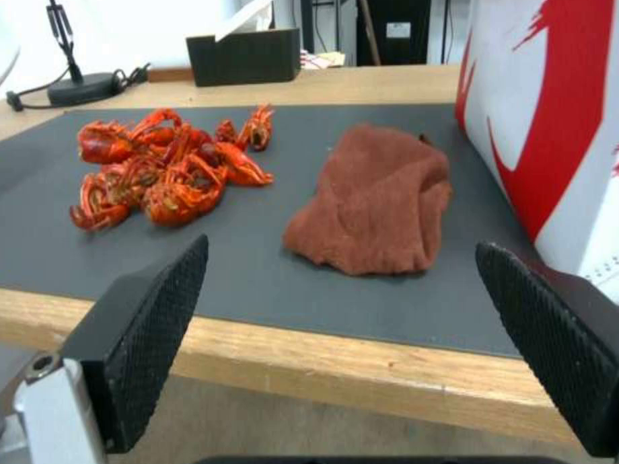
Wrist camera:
The distance from the camera to the spot at <159, 45> is thirty-three inches.
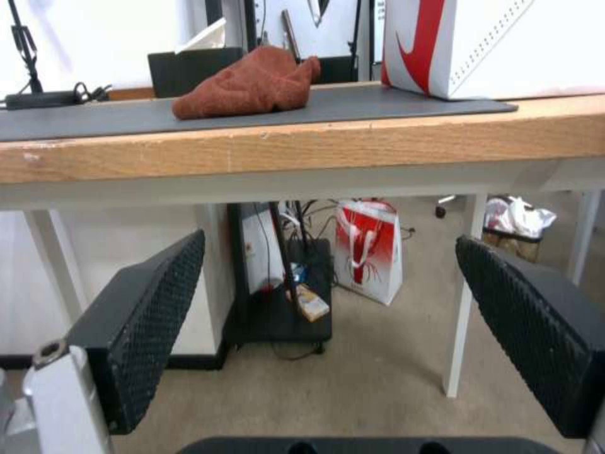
The distance from the camera to the black rack at <283, 296> is fifty-three inches.
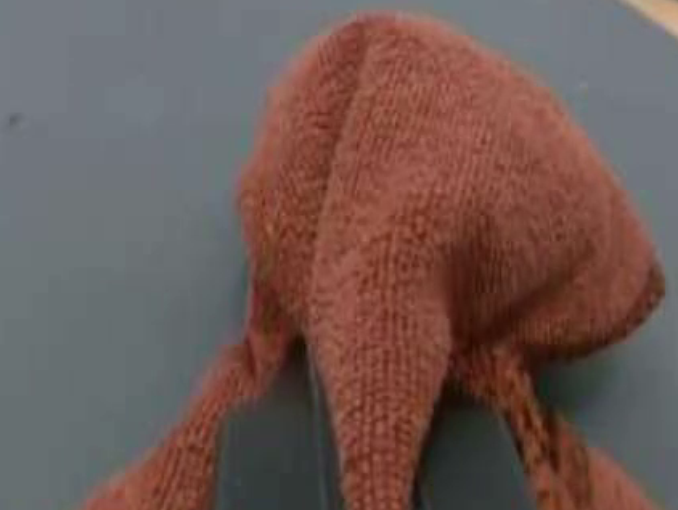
The distance from the camera to the spot at <384, 444> is four inches.
